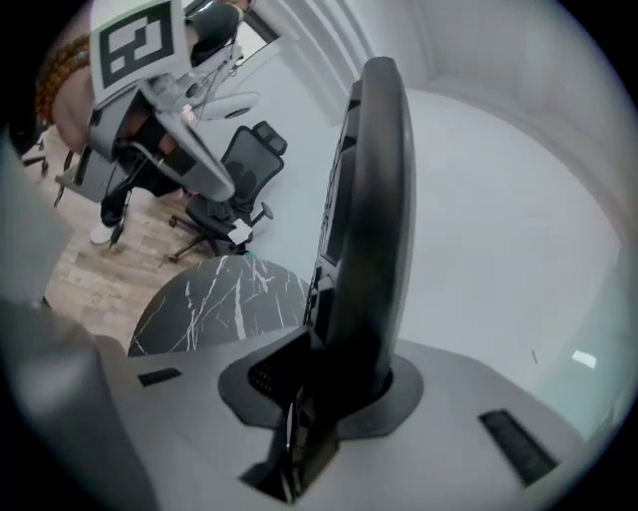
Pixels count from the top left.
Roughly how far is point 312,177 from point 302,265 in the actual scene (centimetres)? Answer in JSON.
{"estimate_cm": 82.3}
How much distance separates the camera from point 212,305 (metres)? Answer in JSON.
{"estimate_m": 0.296}
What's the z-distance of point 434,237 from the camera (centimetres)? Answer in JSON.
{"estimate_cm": 62.7}
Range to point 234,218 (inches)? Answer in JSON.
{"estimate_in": 39.7}
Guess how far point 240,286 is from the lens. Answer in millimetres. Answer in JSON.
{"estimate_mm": 401}
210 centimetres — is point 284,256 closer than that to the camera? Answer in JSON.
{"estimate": true}
